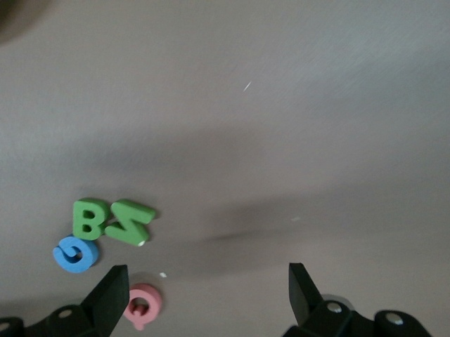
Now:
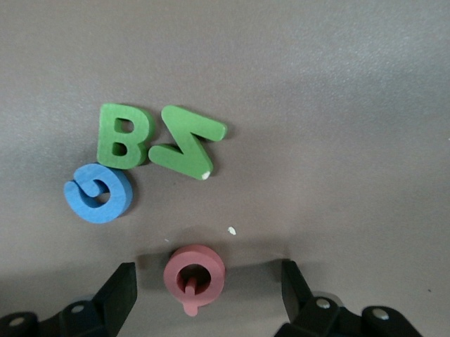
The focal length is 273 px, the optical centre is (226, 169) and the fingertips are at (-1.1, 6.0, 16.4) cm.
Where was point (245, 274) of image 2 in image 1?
[175, 300]
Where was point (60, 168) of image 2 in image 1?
[49, 237]
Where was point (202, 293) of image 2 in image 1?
[145, 315]
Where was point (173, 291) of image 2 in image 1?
[126, 314]
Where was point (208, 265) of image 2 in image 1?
[147, 297]
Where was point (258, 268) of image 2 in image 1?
[182, 297]
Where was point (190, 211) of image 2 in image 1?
[135, 263]
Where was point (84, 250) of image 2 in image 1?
[68, 288]
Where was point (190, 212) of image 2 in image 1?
[135, 263]
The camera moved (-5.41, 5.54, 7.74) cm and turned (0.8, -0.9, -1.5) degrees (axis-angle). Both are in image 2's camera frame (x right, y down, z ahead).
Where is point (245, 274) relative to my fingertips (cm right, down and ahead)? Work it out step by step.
Same point in image 1: (175, 300)
Lens distortion: small
Without the rotation = (175, 300) rotated by (-0.8, 0.9, 1.5) degrees = (176, 303)
Shift in x = 176 − 245 = -69 px
Pixels from centre = 176 − 226 = -50 px
Depth = (focal length × move right − pixels from centre × move ahead) ÷ shift = (273 × (-5.41) − (-50) × 7.74) ÷ (-69) = (-1476.93 − (-387)) ÷ (-69) = -1089.93 ÷ (-69) = 15.8 cm
Right of the camera = (x − centre x) × depth ÷ focal length = (245 − 226) × 15.8 ÷ 273 = 1.1 cm
Down from the camera = (y − centre y) × depth ÷ focal length = (274 − 169) × 15.8 ÷ 273 = 6.1 cm
From the fingertips = (right, down, depth) − fingertips = (1.1, 6.1, 15.8) − (-1.1, 6.0, 16.4) = (2.2, 0.1, -0.6) cm
Would closing now pinch that exact spot? maybe
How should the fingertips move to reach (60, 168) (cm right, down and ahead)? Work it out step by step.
Same point in image 1: (49, 237)
Lens distortion: small
Without the rotation = (49, 237) rotated by (-0.8, 0.9, 1.5) degrees = (53, 236)
Shift in y = 236 − 168 = 68 px
Pixels from centre = 236 − 169 = 67 px
Depth = (focal length × move down − pixels from centre × move ahead) ÷ shift = (273 × 5.54 − 67 × 7.74) ÷ 68 = (1512.42 − 518.58) ÷ 68 = 993.84 ÷ 68 = 14.6 cm
Right of the camera = (x − centre x) × depth ÷ focal length = (60 − 226) × 14.6 ÷ 273 = -8.9 cm
Down from the camera = (y − centre y) × depth ÷ focal length = (168 − 169) × 14.6 ÷ 273 = -0.1 cm
From the fingertips = (right, down, depth) − fingertips = (-8.9, -0.1, 14.6) − (-1.1, 6.0, 16.4) = (-7.8, -6.1, -1.8) cm
Would closing now pinch that exact spot? no
